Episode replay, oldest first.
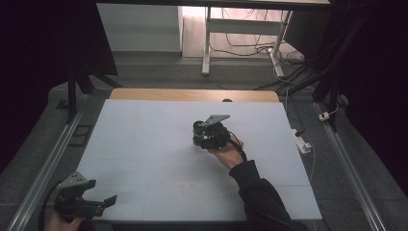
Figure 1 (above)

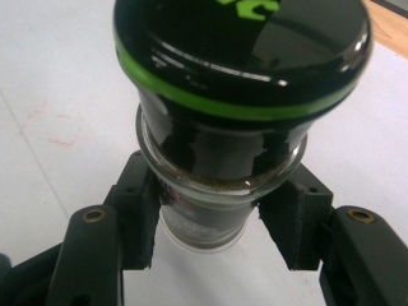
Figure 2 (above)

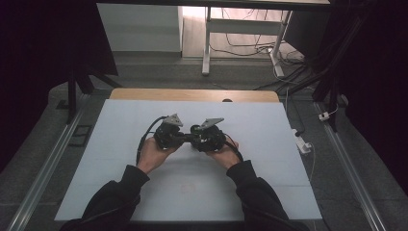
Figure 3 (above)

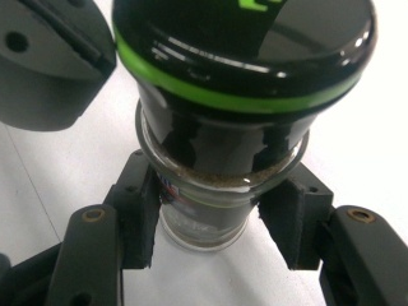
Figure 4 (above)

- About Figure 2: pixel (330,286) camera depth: 7 centimeters
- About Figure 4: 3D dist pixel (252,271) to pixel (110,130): 10 centimeters
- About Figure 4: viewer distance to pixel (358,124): 17 centimeters
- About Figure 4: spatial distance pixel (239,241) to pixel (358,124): 10 centimeters
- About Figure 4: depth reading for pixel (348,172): 15 centimeters
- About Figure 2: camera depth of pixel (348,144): 20 centimeters
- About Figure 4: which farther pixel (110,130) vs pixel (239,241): Pixel (110,130)
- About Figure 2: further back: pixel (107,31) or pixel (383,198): Pixel (107,31)
